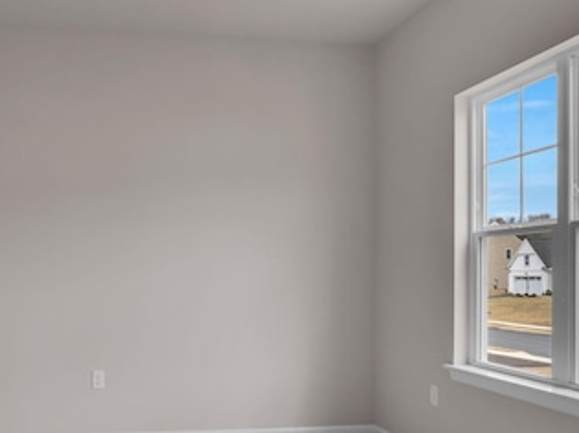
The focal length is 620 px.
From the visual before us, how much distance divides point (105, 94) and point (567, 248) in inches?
118

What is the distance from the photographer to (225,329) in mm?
4393

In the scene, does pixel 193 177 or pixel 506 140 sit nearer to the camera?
pixel 506 140

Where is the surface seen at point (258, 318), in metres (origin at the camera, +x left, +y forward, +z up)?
(0.23, 4.47, -0.74)

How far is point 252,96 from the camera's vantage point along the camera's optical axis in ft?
15.1

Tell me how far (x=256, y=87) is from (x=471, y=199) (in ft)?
5.68

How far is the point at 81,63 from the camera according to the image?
4.26 m

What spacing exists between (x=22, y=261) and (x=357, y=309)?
243 centimetres

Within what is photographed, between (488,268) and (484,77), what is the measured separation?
40.9 inches

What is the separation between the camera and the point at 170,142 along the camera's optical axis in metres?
4.39

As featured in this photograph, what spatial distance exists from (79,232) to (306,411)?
2.08 metres

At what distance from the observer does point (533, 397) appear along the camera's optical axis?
2.98 m

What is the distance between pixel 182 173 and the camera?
4.40 metres

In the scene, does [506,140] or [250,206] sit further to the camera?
[250,206]

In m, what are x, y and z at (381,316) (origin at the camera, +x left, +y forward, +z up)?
(-0.65, 4.62, -0.74)

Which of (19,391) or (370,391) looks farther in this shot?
(370,391)

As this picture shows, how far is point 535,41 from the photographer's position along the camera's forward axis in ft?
10.6

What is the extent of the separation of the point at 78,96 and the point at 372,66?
217cm

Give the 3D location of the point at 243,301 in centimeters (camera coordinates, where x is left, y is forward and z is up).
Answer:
(34, 445, -62)

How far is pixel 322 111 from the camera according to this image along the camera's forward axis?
4.74m

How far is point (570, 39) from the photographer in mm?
3011
